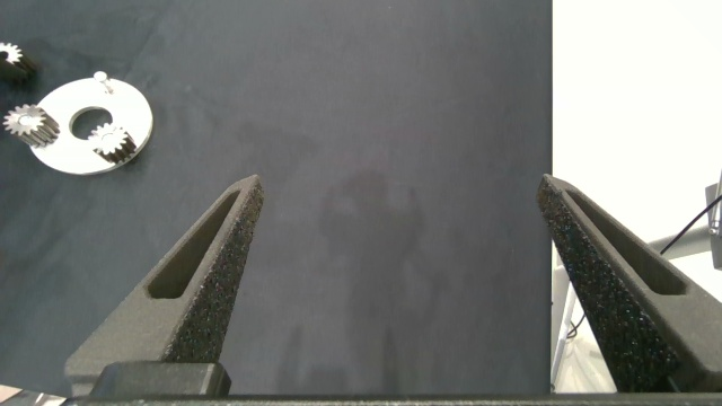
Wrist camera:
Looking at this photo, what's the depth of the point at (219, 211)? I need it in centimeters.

Roughly 10.4 centimeters

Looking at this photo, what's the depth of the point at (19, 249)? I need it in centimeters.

Roughly 40.7 centimeters

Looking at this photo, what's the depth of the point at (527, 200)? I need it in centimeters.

Roughly 51.0 centimeters

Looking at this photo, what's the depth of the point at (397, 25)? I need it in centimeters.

Roughly 59.5 centimeters

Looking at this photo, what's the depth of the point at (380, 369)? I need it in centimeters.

Roughly 41.1 centimeters

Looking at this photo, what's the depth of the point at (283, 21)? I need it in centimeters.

Roughly 56.8 centimeters

